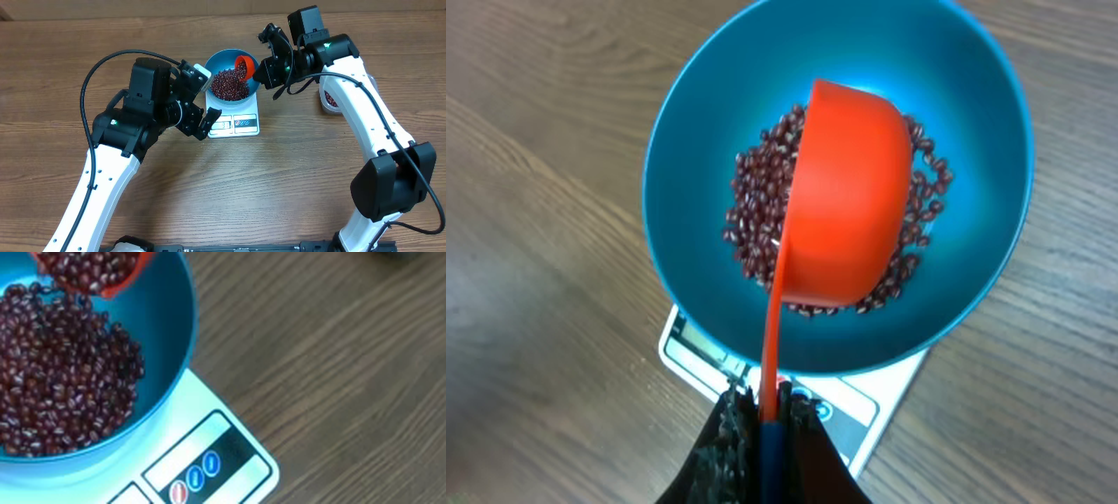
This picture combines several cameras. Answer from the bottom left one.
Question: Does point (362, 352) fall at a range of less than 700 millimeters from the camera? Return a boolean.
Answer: True

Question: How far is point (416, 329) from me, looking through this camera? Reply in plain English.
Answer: From the viewpoint of this photo, point (416, 329) is 446 millimeters away.

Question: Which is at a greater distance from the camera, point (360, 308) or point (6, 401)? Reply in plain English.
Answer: For point (360, 308) versus point (6, 401), the deeper object is point (360, 308).

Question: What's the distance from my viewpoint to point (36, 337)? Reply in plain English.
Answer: The z-distance from the camera to point (36, 337) is 325 millimeters.

